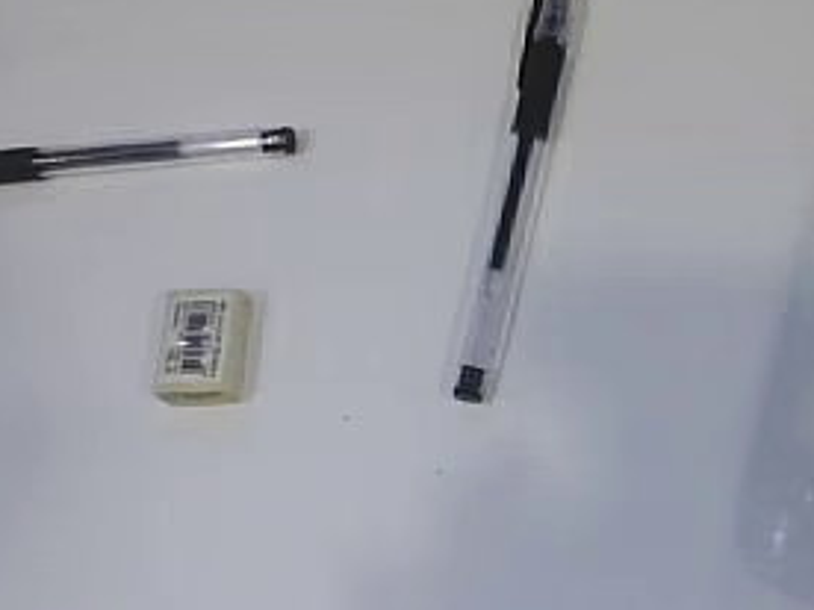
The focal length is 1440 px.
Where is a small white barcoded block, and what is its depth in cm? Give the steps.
Location: (202, 366)
Opposite edges: (197, 401), (212, 290)
Size in the image = sqrt((212 - 197)^2 + (401 - 290)^2) = 112 px
Real size ≈ 3.3 cm
Distance = focal length * real size / size in the image = 1440 * 3.3 / 112 = 42.4 cm
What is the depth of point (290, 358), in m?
0.419
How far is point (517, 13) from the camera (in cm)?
44.4
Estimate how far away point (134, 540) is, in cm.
40.9
